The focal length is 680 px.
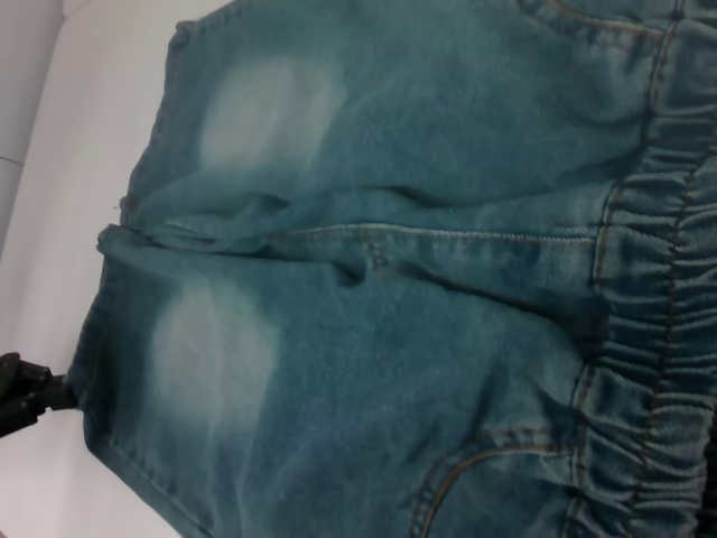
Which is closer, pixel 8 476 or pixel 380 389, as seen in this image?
pixel 380 389

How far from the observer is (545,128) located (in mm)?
297

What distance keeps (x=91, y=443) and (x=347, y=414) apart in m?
0.317

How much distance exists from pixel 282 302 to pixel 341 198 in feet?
0.237

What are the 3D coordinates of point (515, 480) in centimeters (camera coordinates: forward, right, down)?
(27.0, 5.9, 8.3)

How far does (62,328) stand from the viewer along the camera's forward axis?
67.7 cm

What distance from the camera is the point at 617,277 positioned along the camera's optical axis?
10.15 inches

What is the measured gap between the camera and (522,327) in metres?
0.283

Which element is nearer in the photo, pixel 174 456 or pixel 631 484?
pixel 631 484

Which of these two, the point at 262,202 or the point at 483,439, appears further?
the point at 262,202

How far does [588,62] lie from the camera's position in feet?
0.945

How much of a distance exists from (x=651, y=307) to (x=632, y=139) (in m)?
0.067

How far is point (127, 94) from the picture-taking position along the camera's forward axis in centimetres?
67.9

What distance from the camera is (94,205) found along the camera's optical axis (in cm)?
68.5

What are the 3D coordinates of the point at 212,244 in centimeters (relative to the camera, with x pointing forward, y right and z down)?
(47.7, -10.8, -1.8)

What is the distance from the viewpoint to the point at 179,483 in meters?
0.457

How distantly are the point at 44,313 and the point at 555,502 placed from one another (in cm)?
62.4
